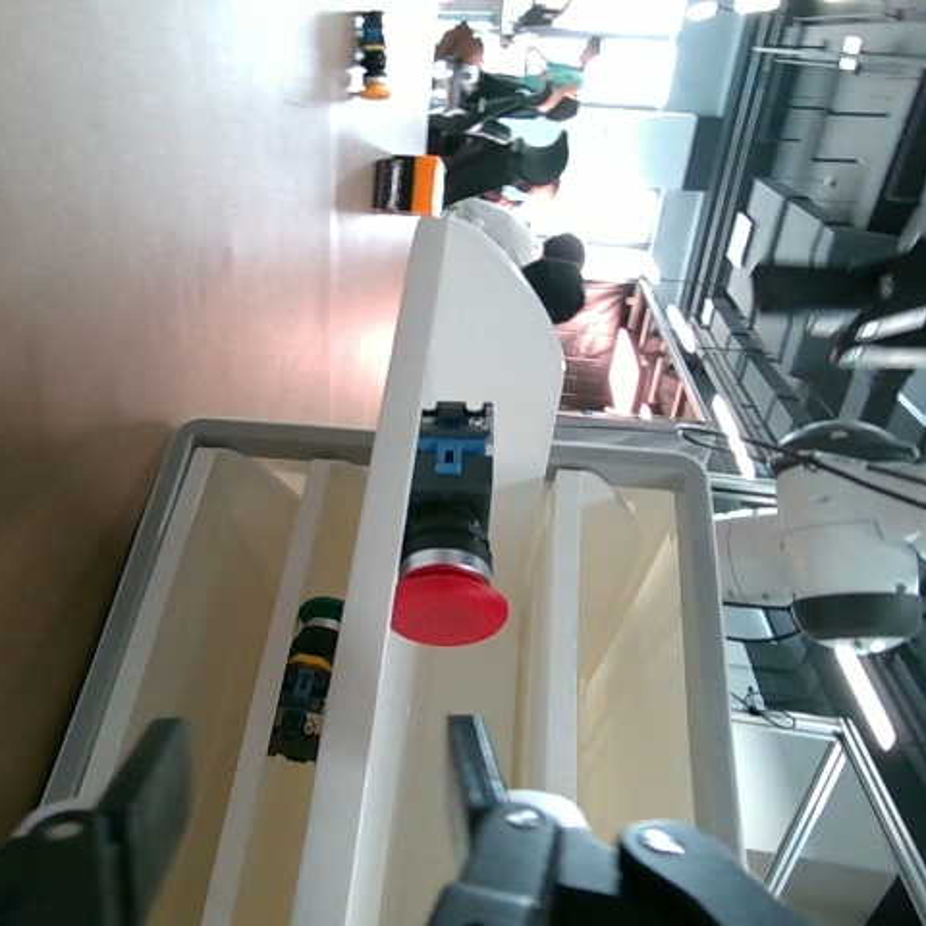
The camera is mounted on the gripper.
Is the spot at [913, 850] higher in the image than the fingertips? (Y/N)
N.
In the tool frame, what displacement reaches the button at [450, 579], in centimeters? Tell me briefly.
Shift 3.3 centimeters right, 2.9 centimeters up and 4.2 centimeters forward.
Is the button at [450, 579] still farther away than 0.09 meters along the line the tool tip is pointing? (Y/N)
N
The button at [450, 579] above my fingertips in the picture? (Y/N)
Y.
